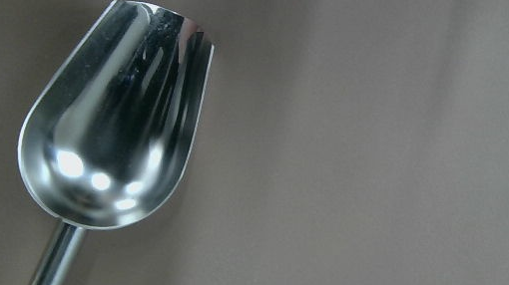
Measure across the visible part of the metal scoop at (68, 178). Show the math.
True span ≈ 8.1 cm
Opposite edges: (18, 143), (132, 223)
Apparent span = √((132 - 18)² + (223 - 143)²) = 139 px
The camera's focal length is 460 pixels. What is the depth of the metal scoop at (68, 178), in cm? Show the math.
Distance = focal length · true span / apparent span = 460 · 8.1 / 139 = 26.8 cm
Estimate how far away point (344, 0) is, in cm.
31.5
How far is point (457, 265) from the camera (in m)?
0.329
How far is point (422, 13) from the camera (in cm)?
31.8
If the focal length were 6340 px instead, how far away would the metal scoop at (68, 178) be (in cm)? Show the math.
Distance = focal length · true span / apparent span = 6340 · 8.1 / 139 = 369.5 cm
